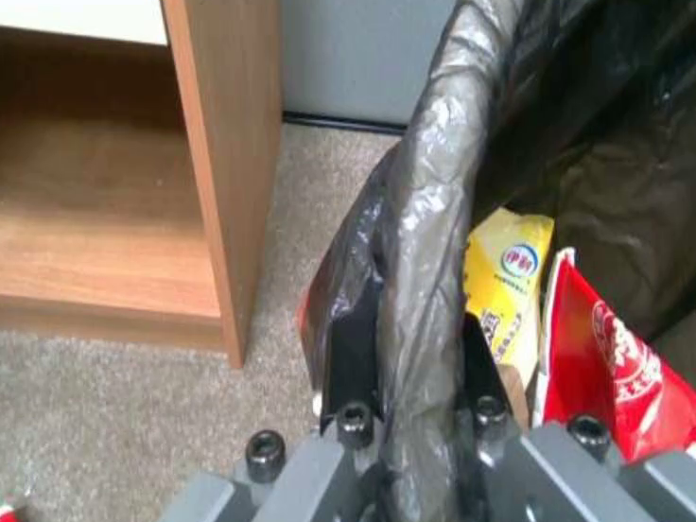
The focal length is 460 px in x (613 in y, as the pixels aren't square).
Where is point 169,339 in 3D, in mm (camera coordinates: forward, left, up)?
(438, 167, -55)

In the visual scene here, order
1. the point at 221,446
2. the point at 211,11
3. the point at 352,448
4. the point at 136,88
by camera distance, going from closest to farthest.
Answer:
1. the point at 352,448
2. the point at 211,11
3. the point at 221,446
4. the point at 136,88

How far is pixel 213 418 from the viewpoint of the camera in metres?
0.407

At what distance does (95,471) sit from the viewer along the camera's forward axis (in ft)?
1.230

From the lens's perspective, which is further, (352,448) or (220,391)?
(220,391)

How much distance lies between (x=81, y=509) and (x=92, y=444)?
41mm

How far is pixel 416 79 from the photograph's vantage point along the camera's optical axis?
1.884ft

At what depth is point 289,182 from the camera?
560 millimetres

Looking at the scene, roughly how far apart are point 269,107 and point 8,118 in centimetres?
26.7

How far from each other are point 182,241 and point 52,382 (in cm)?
14.7

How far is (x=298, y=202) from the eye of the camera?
54.5 cm

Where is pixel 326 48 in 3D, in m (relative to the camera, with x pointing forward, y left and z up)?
(0.556, 0.024, 0.187)

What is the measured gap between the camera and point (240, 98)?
347mm

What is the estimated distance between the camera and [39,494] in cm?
36.2

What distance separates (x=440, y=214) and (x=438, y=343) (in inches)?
0.86

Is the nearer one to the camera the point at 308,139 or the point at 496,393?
the point at 496,393

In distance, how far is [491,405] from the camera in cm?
10.4

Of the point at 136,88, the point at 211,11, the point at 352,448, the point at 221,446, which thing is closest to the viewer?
the point at 352,448

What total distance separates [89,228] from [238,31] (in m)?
0.208

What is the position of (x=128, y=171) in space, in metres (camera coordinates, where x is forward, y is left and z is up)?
(0.463, 0.216, 0.066)

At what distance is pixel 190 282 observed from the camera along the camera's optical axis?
40.4 cm

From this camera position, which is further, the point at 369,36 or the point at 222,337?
the point at 369,36

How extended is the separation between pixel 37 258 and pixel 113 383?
0.336ft
